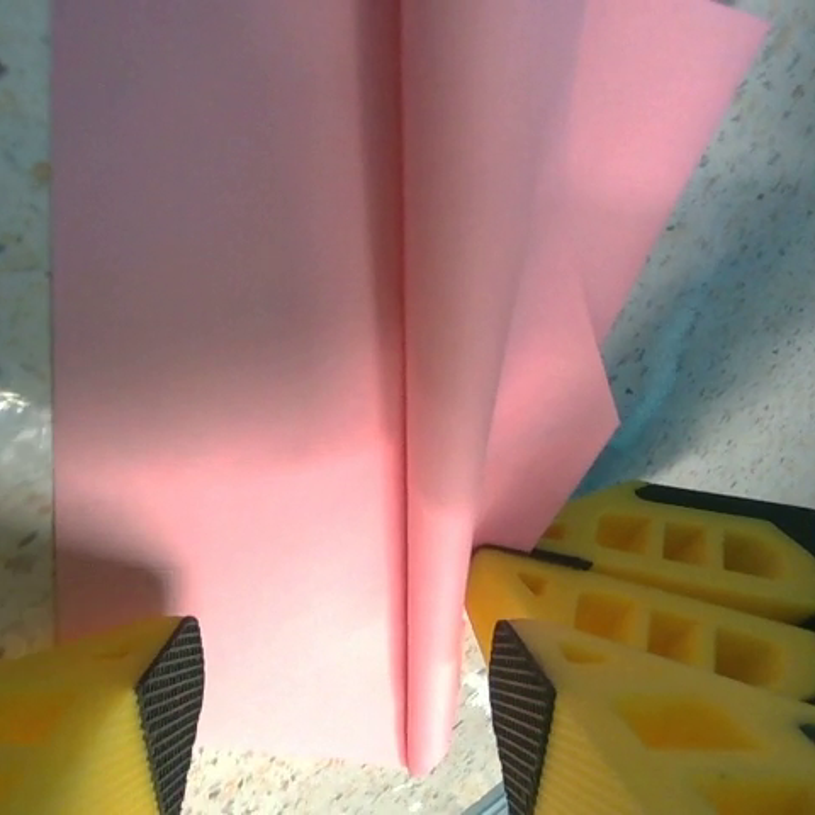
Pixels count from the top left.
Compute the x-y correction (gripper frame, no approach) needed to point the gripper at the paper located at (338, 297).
Left: 0.1 centimetres, up: 4.7 centimetres
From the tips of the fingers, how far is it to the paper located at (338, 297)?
Roughly 4.9 centimetres
